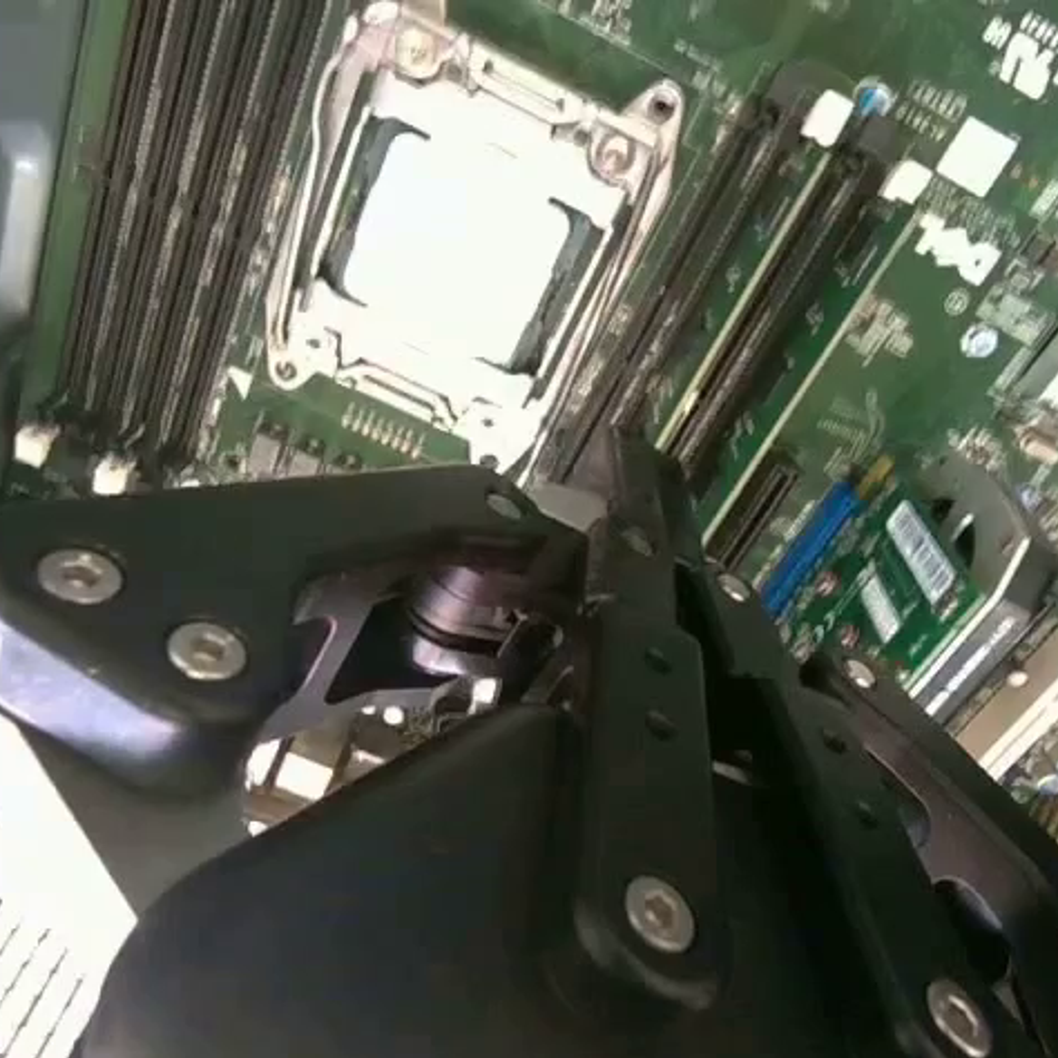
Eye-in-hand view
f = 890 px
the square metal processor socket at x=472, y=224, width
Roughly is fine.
The estimated width of the square metal processor socket at x=472, y=224 is 8 cm.
